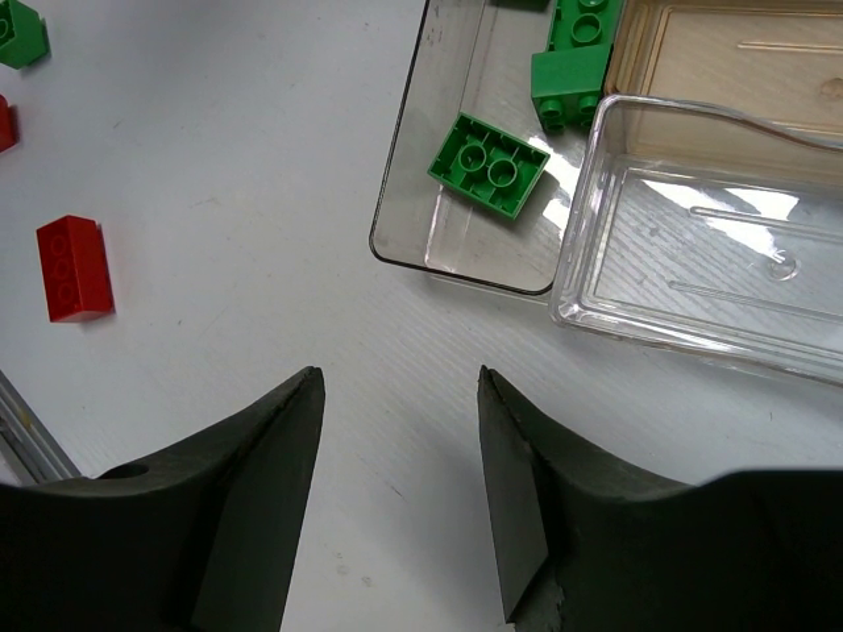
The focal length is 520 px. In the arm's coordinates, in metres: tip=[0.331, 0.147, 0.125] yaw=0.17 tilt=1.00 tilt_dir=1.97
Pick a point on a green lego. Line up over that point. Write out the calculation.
Green lego: pixel (484, 163)
Where the gripper would land: (485, 372)
Error right in the picture ≈ 0.006 m
Error up in the picture ≈ 0.094 m
Picture right, in the arm's axes = (cos(yaw), sin(yaw)) = (cos(0.17), sin(0.17)) = (0.986, 0.169)
Picture up, in the arm's axes = (-sin(yaw), cos(yaw)) = (-0.169, 0.986)
Move = error right · picture right + error up · picture up = 0.006 · (0.986, 0.169) + 0.094 · (-0.169, 0.986) = (-0.010, 0.094) m
Goal = tip + move = (0.331, 0.147) + (-0.010, 0.094) = (0.321, 0.241) m
Length of the move = √((-0.010)² + 0.094²) = 0.095 m
Lined up already (within 0.02 m)? 0.095 ≥ 0.02, so no
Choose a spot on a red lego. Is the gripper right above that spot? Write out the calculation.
Red lego: pixel (71, 246)
Where the gripper would land: (485, 372)
Error right in the picture ≈ -0.261 m
Error up in the picture ≈ 0.075 m
Picture right, in the arm's axes = (cos(yaw), sin(yaw)) = (cos(0.17), sin(0.17)) = (0.986, 0.169)
Picture up, in the arm's axes = (-sin(yaw), cos(yaw)) = (-0.169, 0.986)
Move = error right · picture right + error up · picture up = -0.261 · (0.986, 0.169) + 0.075 · (-0.169, 0.986) = (-0.270, 0.030) m
Goal = tip + move = (0.331, 0.147) + (-0.270, 0.030) = (0.061, 0.177) m
Length of the move = √((-0.270)² + 0.030²) = 0.272 m
Lined up (within 0.02 m)? 0.272 ≥ 0.02, so no
